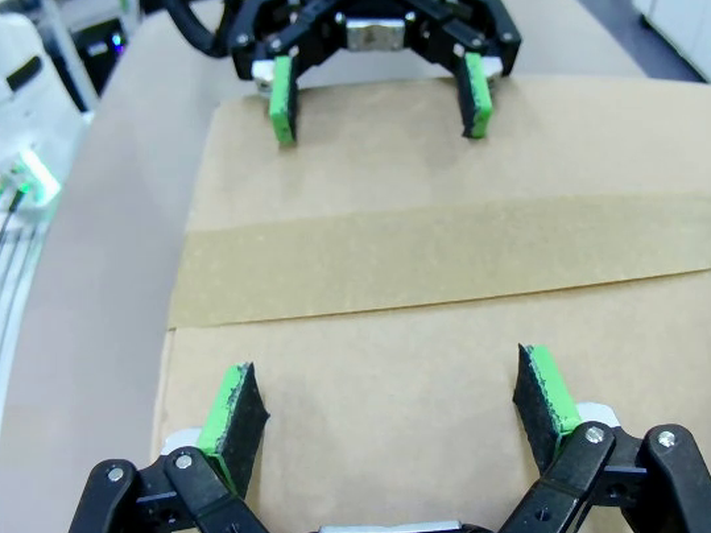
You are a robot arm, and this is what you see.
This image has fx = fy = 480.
how much deeper in the frame is the surface at (475, 91) than the surface at (636, 358)
[A] 333 mm
[B] 61 mm
[C] 189 mm
[D] 108 mm
Answer:
B
how far is the surface at (475, 91) from the surface at (115, 52) in real life
[A] 1092 mm
[B] 1785 mm
Answer:
B
Find the depth of the surface at (115, 52).
[A] 3063 mm
[B] 1523 mm
Answer:
B
In this image, is the surface at (282, 396) over 93 mm away from the camera?
[A] Yes
[B] No
Answer:
A
